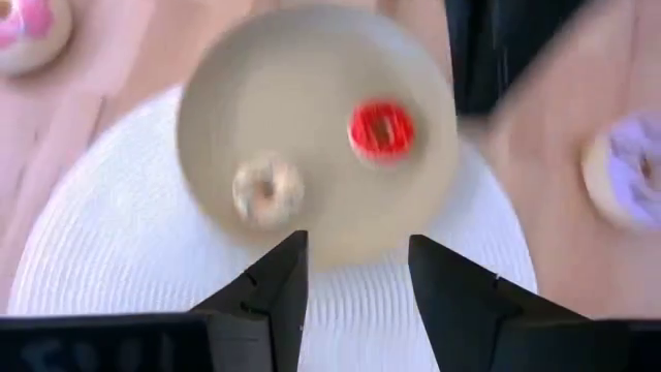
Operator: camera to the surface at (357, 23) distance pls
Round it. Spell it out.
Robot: Twenty-five centimetres
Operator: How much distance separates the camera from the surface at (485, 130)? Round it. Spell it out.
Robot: Twenty-six centimetres
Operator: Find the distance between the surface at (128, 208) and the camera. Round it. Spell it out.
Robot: Twenty-five centimetres
